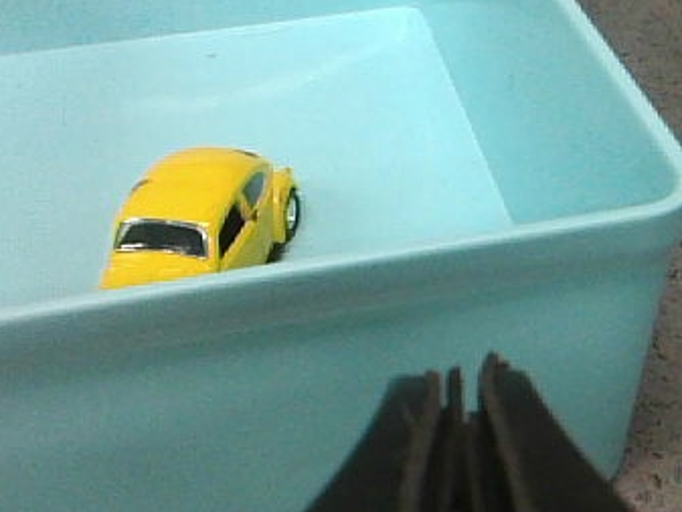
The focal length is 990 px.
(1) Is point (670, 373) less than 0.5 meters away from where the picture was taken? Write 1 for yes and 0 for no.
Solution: 1
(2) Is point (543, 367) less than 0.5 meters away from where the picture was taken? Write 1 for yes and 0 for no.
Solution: 1
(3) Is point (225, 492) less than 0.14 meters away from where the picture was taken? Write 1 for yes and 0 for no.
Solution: 0
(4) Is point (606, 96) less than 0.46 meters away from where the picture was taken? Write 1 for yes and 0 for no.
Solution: 1
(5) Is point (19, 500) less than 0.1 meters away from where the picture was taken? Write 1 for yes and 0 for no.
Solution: 0
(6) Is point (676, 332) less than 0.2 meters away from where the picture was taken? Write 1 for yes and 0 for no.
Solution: 0
